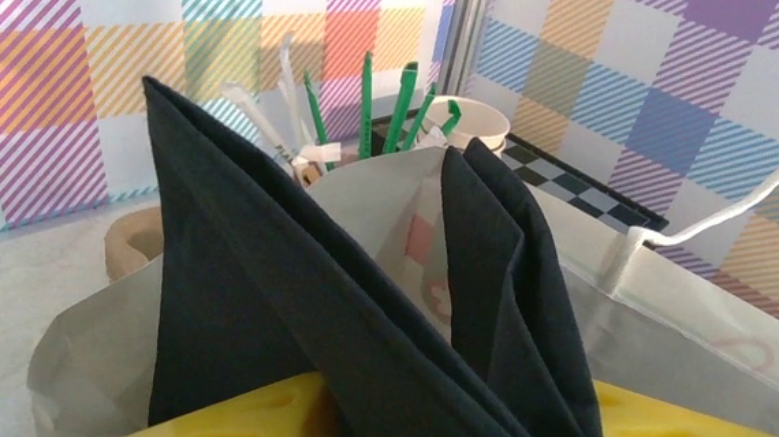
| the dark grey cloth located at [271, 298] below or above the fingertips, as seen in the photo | above |
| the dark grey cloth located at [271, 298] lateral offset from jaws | left 0.9in |
